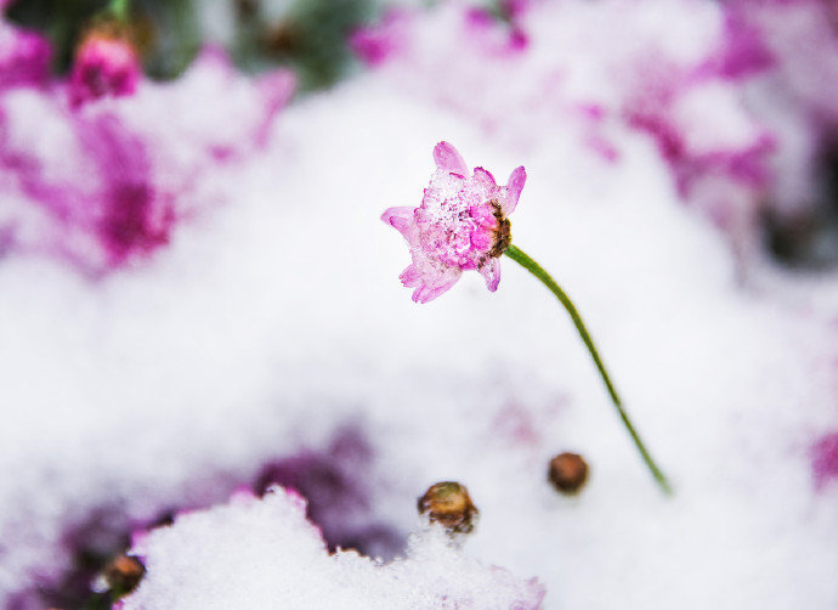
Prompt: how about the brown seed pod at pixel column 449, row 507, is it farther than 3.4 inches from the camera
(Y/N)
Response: Y.

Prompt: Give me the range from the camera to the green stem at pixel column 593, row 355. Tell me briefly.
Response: About 6.8 inches from the camera.

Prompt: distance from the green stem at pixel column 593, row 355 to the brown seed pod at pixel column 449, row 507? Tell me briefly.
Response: ~1.3 inches

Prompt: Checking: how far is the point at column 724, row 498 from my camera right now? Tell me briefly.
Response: Somewhere near 7.9 inches.

